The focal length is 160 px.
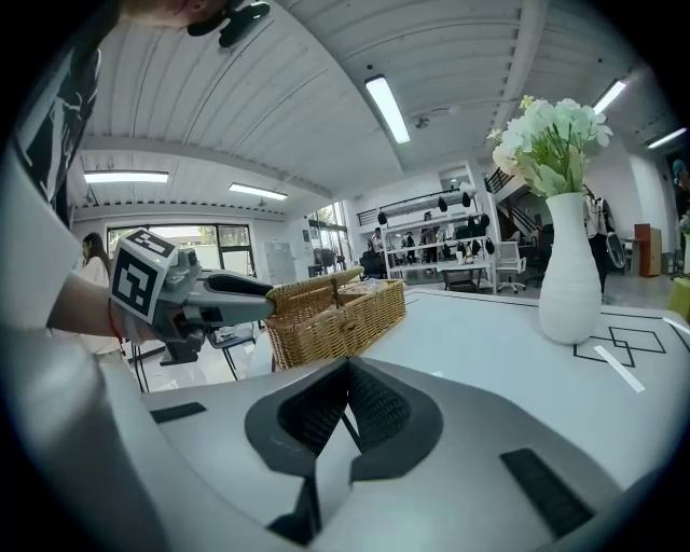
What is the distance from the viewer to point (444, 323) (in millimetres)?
308

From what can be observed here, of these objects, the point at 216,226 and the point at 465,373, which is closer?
the point at 465,373

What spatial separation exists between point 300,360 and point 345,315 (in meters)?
0.092

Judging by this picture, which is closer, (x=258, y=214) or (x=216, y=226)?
(x=216, y=226)

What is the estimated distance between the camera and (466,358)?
18.8cm

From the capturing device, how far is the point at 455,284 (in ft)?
7.434

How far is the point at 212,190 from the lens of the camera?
2504 mm

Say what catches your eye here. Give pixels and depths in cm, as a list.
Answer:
- box (334,318): 22.9 cm

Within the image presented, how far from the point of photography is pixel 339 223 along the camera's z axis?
5832mm

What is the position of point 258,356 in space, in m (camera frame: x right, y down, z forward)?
(-0.197, 0.172, 0.308)

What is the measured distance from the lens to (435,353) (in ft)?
0.734

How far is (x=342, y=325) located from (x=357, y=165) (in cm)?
366.8

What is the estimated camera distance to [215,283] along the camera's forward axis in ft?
0.605

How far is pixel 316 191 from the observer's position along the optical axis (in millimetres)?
3631

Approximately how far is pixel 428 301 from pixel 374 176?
398.2 centimetres

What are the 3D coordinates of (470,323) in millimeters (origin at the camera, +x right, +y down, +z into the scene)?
(246, 93, 275)

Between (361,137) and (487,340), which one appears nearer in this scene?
(487,340)

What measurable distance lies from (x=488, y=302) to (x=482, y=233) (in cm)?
285.0
